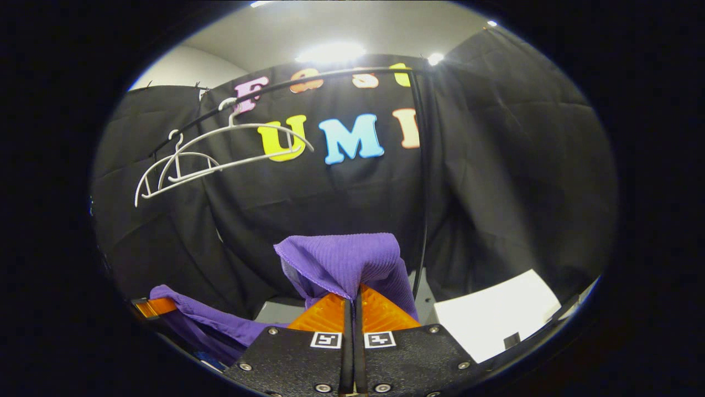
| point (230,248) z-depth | 99.8 centimetres |
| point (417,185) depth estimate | 107.8 centimetres |
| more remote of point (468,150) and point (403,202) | Point (403,202) |
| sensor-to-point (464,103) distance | 76.3 centimetres |
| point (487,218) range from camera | 68.4 centimetres |
